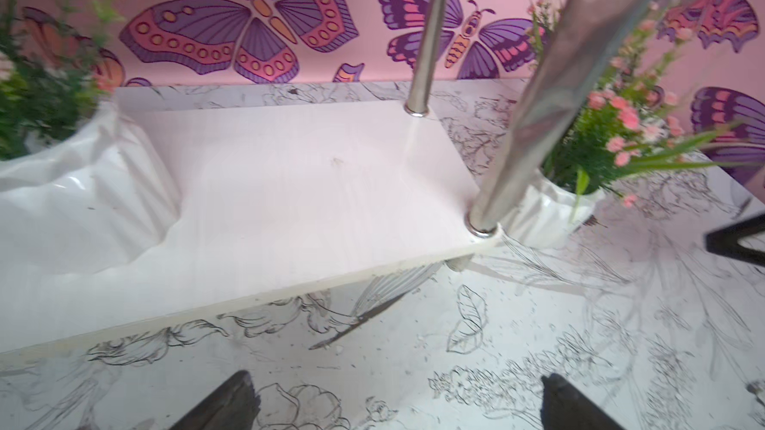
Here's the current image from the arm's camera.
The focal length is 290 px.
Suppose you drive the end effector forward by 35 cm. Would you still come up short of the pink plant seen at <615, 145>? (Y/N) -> N
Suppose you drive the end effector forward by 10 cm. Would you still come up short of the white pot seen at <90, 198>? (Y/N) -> N
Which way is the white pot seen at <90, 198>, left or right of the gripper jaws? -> The answer is left.
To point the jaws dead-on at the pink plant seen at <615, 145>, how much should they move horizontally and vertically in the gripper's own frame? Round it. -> It's 16 cm right and 4 cm up in the gripper's frame.
